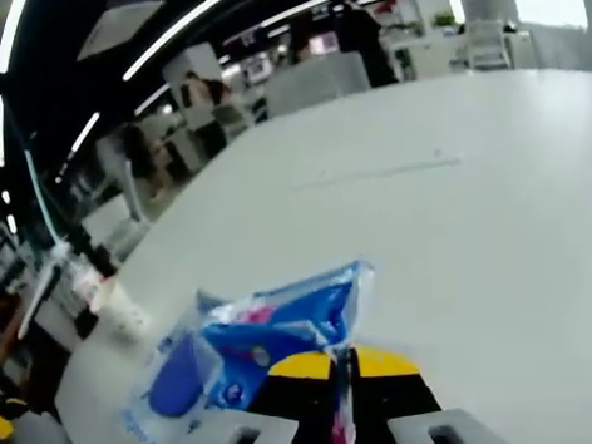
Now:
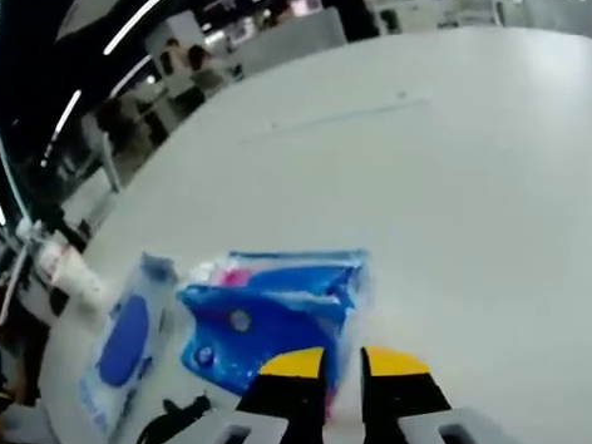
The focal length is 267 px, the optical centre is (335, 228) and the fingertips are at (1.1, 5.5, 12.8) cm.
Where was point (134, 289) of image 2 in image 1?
[189, 326]
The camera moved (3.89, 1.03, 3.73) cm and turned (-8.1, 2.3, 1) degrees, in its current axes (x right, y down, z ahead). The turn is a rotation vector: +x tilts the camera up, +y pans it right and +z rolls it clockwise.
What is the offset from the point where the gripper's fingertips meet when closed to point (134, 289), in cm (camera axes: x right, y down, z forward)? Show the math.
Match in image 1: (189, 326)
Lens distortion: too large to triangulate
Depth by eye ~ 23.3 cm
Right of the camera ~ -22.7 cm
Down from the camera ~ 6.9 cm
Offset = (right, down, depth) - fingertips = (-22.7, 6.9, 23.3) - (1.1, 5.5, 12.8) = (-23.8, 1.4, 10.5) cm
Between the fingers? no
